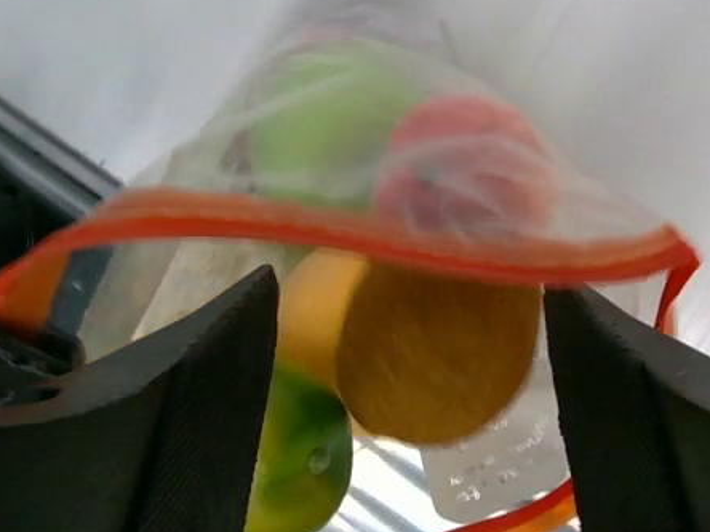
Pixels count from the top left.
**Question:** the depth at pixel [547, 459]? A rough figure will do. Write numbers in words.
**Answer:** Thirty-four centimetres

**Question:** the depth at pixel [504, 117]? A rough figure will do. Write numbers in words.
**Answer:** Thirty-four centimetres

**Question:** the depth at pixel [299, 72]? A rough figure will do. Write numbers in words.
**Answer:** Thirty-seven centimetres

